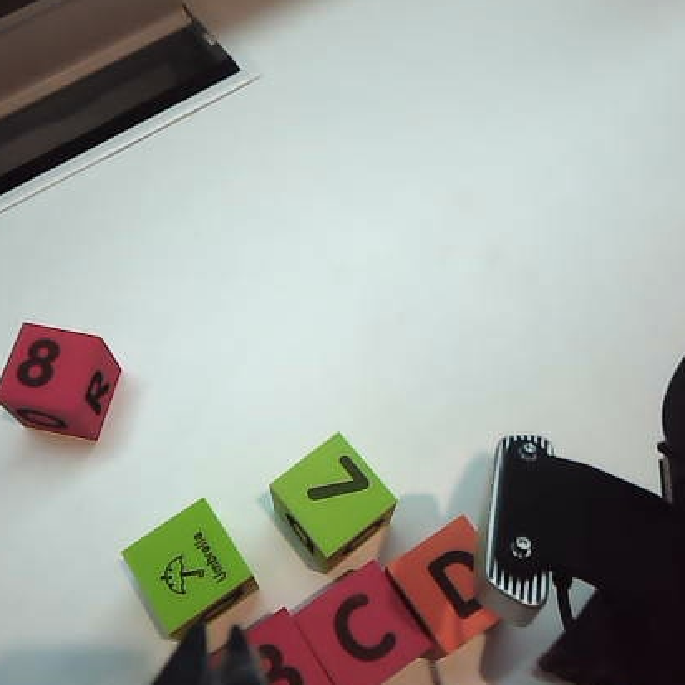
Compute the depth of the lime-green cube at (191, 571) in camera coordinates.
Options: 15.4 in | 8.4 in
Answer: 15.4 in
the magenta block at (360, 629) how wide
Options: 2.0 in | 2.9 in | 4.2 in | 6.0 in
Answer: 2.0 in
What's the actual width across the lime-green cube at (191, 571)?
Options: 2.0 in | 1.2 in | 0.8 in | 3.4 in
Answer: 2.0 in
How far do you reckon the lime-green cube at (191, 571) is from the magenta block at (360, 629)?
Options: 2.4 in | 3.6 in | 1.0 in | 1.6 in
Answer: 3.6 in
